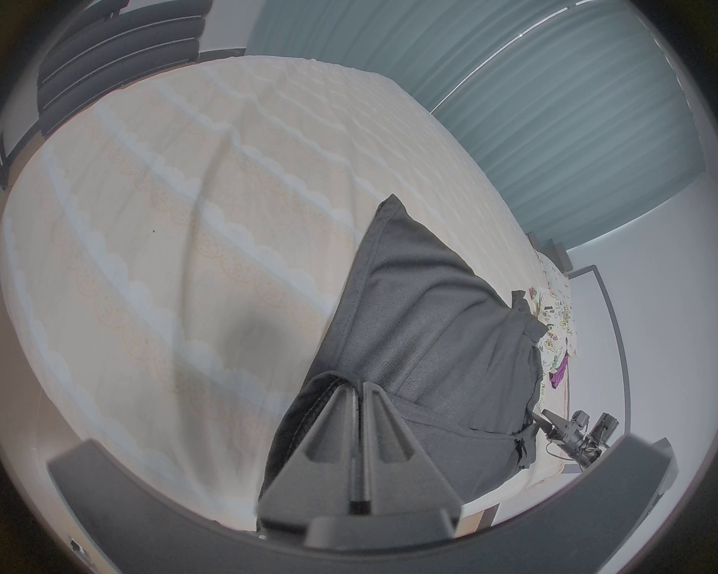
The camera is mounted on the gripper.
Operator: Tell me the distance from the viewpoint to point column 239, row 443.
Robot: 8.3 centimetres
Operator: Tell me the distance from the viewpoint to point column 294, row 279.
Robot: 13.7 centimetres
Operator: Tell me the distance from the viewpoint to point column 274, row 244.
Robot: 13.7 centimetres
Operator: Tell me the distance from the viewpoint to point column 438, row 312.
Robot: 19.8 centimetres
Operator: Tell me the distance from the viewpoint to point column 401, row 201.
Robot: 25.5 centimetres
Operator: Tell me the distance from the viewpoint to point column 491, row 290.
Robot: 30.3 centimetres
